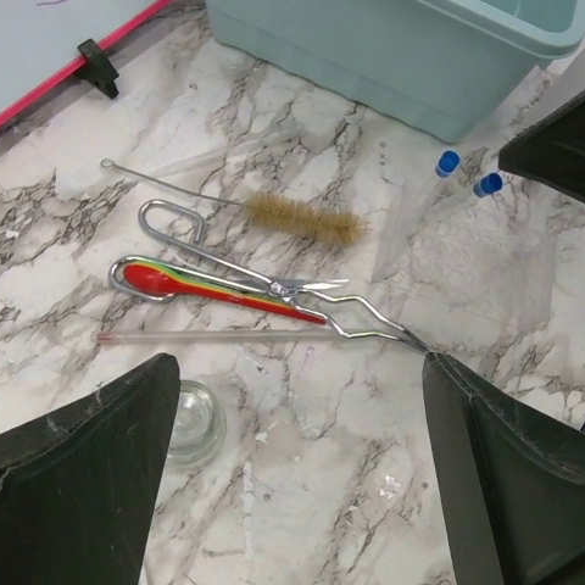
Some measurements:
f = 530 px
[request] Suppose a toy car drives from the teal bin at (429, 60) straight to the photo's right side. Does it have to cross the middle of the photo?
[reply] no
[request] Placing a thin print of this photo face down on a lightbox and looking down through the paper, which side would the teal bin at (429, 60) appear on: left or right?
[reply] left
